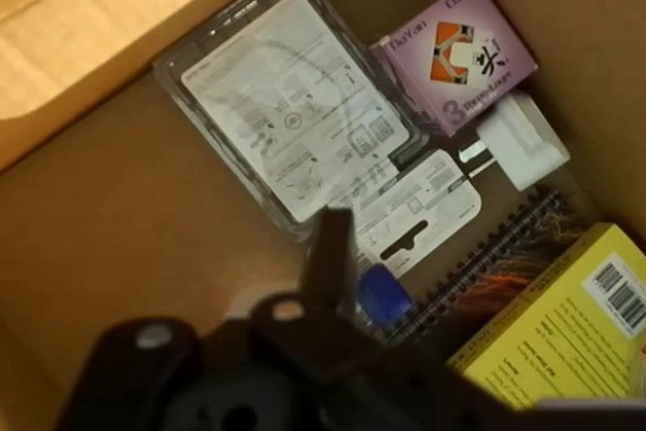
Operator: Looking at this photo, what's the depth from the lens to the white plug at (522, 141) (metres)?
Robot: ~0.403 metres
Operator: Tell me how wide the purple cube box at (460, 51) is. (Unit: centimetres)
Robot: ~6.5 centimetres
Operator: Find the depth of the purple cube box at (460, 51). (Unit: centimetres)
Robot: ~38.9 centimetres
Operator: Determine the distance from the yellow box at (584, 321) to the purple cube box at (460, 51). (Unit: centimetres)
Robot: ~17.0 centimetres
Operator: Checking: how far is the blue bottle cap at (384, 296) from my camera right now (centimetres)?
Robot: ~39.5 centimetres
